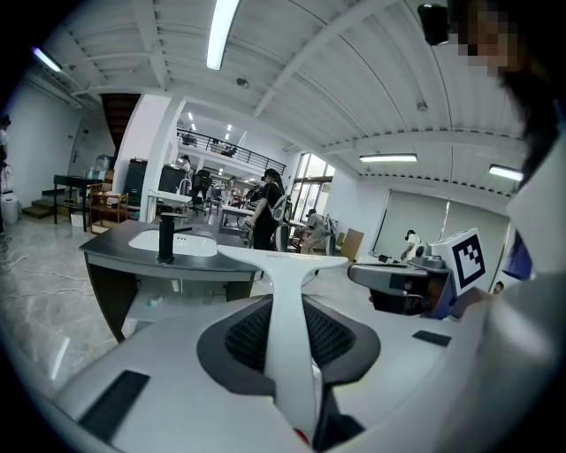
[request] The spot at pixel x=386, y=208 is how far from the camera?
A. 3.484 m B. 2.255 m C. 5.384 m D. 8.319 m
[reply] A.
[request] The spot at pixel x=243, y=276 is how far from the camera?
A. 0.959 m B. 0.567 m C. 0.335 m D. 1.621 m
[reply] B.
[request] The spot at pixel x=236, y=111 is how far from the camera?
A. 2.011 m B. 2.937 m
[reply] A.
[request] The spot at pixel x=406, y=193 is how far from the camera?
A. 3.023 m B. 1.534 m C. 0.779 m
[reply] A.
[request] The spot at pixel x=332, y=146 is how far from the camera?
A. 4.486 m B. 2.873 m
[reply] B.
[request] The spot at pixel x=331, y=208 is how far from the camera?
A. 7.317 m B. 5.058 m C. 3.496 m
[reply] B.
